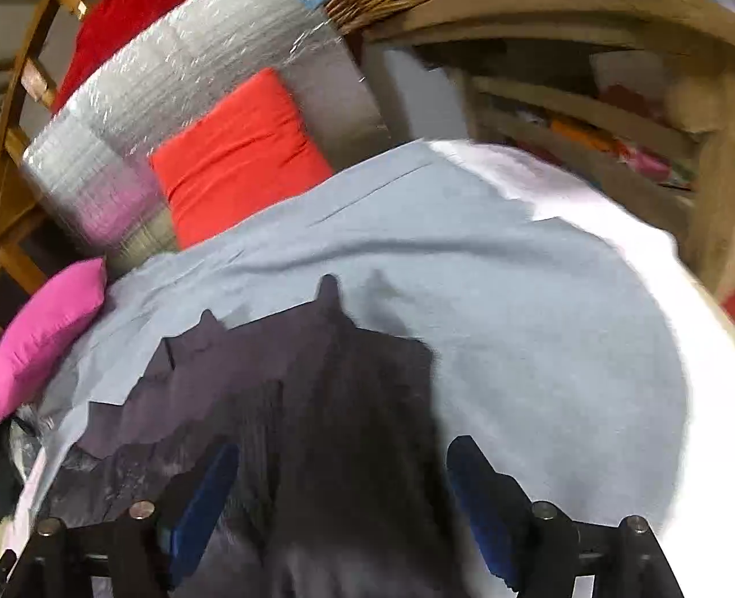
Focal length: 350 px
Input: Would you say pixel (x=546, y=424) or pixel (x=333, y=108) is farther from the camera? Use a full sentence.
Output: Comparing pixel (x=546, y=424) with pixel (x=333, y=108), the object at greater depth is pixel (x=333, y=108).
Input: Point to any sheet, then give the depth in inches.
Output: (x=532, y=340), 9.4 inches
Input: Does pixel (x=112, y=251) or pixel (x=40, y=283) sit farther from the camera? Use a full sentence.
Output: Of pixel (x=112, y=251) and pixel (x=40, y=283), the one sitting further away is pixel (x=112, y=251).
